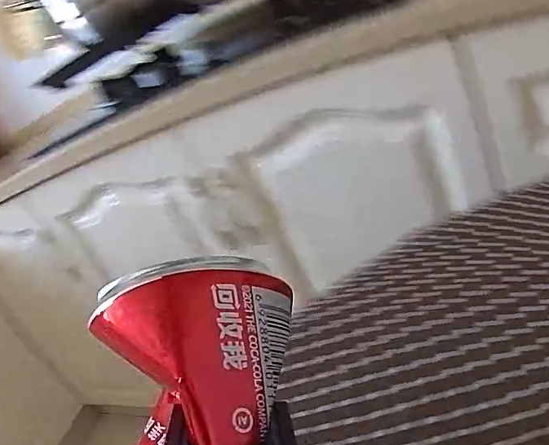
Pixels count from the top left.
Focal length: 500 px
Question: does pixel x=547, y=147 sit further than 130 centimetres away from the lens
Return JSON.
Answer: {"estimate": false}

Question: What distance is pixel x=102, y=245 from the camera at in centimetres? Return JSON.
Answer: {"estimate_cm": 91.6}

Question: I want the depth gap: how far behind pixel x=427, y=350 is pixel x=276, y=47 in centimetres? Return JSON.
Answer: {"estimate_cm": 41.4}

